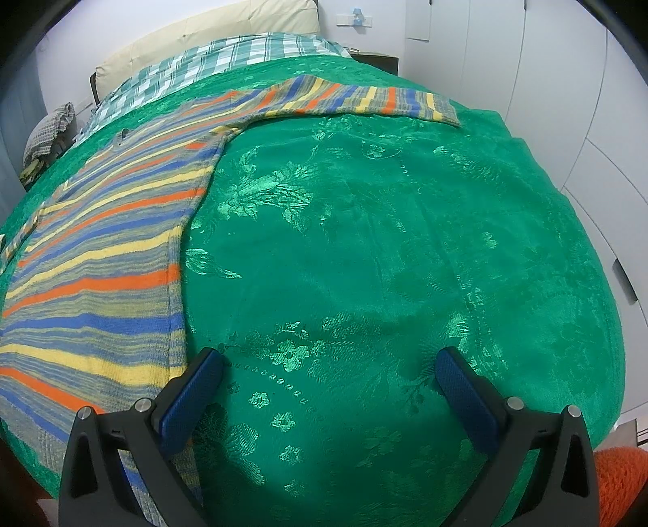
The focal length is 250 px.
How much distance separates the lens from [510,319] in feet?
0.315

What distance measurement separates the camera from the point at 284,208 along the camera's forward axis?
140mm

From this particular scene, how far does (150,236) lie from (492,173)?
25.0 cm

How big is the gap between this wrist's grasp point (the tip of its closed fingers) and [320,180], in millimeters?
102

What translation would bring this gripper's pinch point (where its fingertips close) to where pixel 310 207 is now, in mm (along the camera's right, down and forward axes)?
(-10, -76, 9)

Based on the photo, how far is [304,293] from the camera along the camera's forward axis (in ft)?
0.359

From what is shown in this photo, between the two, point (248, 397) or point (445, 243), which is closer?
point (248, 397)

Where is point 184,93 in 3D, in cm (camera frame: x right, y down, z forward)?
(-43.5, -56.4, 50.9)

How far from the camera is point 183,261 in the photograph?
0.123 m

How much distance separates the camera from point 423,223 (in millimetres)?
129

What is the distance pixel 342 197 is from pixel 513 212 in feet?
0.387

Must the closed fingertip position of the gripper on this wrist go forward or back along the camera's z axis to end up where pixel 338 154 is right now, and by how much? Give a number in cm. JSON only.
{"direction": "forward", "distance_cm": 4.0}

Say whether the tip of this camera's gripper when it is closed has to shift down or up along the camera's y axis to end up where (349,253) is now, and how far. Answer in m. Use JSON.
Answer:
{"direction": "up", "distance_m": 0.048}

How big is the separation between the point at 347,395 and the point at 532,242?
0.142 meters

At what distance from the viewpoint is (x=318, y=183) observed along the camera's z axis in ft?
0.493

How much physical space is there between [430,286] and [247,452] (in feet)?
0.344

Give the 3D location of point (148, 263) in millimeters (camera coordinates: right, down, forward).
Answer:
(-105, -9, 119)

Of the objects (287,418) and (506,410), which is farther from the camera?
(287,418)

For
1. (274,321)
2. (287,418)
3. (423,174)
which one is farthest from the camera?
(423,174)

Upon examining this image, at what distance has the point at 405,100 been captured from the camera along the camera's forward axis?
8.96 inches

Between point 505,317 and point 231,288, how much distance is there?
13.2 centimetres

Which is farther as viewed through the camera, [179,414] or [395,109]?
[395,109]

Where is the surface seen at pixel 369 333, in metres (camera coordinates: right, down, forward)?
(0.017, 0.022, 0.099)

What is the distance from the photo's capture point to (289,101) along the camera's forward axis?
24.5 centimetres

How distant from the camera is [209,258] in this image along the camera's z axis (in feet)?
0.401

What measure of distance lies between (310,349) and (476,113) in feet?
1.109

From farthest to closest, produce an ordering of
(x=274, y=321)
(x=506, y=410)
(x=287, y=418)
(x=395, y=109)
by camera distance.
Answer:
1. (x=395, y=109)
2. (x=274, y=321)
3. (x=287, y=418)
4. (x=506, y=410)
